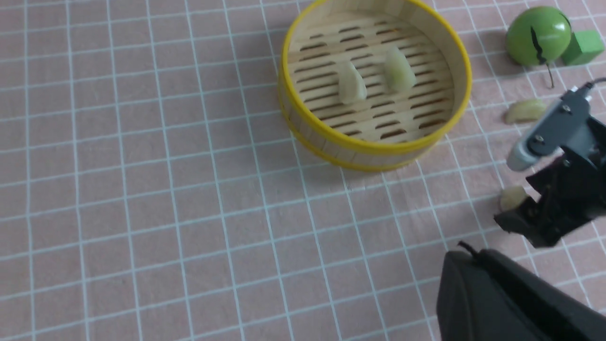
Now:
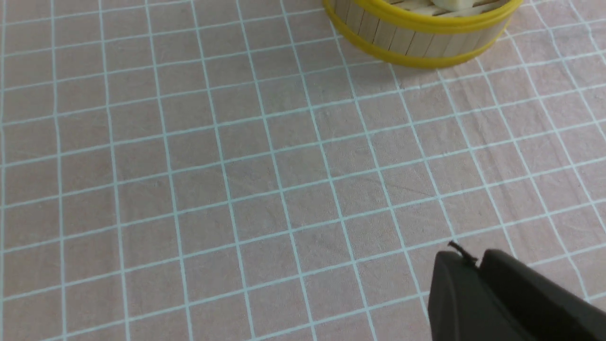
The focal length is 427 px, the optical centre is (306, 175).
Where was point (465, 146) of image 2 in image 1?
[400, 245]
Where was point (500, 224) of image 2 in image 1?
[424, 318]
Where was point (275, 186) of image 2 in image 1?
[229, 283]
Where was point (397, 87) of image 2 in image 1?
[345, 188]
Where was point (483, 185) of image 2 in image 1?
[413, 282]
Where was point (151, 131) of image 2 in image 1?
[117, 230]
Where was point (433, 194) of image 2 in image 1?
[370, 290]
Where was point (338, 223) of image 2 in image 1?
[284, 318]
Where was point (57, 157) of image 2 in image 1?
[28, 255]
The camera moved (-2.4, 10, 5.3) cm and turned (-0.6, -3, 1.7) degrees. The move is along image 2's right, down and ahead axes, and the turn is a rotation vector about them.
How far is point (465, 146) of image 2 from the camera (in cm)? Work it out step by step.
Same point in image 1: (400, 245)
Lens distortion: small
Without the rotation = (400, 245) rotated by (0.6, 3, -1.7) degrees = (426, 238)
Disparity in y = 238 - 146 = 92 px
Pixels from centre = 238 - 175 = 63 px
Depth = (focal length · move down - pixels from centre · move ahead) / disparity = (427 · 10 - 63 · 5.3) / 92 = (4270 - 333.9) / 92 = 3936.1 / 92 = 42.8 cm
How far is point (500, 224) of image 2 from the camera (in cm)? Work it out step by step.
Same point in image 1: (424, 318)
Lens distortion: small
Without the rotation = (424, 318) rotated by (0.6, 3, -1.7) degrees = (452, 311)
Disparity in y = 311 - 224 = 87 px
Pixels from centre = 311 - 175 = 136 px
Depth = (focal length · move down - pixels from centre · move ahead) / disparity = (427 · 10 - 136 · 5.3) / 87 = (4270 - 720.8) / 87 = 3549.2 / 87 = 40.8 cm
